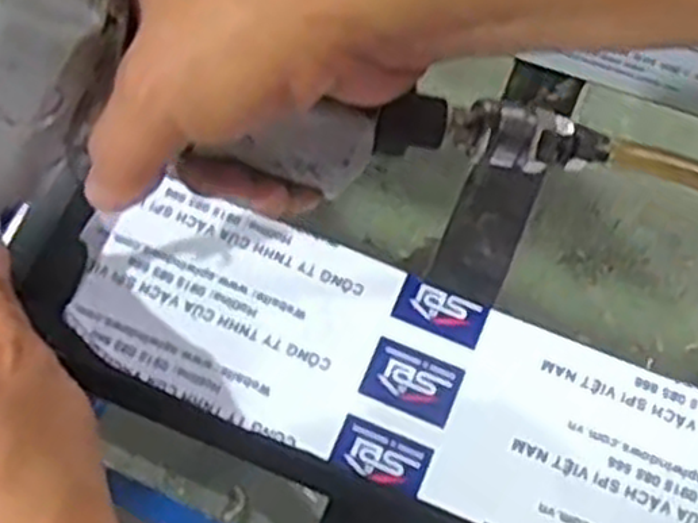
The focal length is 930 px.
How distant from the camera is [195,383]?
443 mm

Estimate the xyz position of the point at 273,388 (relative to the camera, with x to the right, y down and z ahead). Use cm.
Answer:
(-3.5, 6.0, 44.1)

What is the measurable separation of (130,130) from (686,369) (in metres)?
1.236

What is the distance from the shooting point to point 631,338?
4.504 ft

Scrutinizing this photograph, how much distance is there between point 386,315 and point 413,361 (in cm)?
2.6

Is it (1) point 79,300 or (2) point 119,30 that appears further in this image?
(1) point 79,300

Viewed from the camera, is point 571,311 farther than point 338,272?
Yes

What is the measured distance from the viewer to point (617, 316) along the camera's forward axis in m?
1.377

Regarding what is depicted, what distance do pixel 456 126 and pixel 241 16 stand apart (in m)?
0.099

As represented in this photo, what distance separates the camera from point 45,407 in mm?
377

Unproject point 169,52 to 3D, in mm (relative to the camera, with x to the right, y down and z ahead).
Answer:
(-51, -60, 264)

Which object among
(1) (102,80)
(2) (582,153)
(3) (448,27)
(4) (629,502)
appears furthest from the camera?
(4) (629,502)

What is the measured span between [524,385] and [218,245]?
164 millimetres

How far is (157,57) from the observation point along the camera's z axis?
0.267 m

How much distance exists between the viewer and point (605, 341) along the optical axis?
4.466 ft

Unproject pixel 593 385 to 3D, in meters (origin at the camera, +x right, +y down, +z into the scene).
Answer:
(0.115, 0.059, 0.437)

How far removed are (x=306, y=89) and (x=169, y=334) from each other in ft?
0.711

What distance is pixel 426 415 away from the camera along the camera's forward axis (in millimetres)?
435

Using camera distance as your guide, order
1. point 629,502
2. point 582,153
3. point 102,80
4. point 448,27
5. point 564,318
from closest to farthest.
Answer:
1. point 448,27
2. point 102,80
3. point 582,153
4. point 629,502
5. point 564,318

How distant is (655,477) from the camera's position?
423mm

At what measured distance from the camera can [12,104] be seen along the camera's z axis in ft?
0.948

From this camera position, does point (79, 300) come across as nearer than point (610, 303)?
Yes

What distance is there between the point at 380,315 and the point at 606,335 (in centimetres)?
99.9
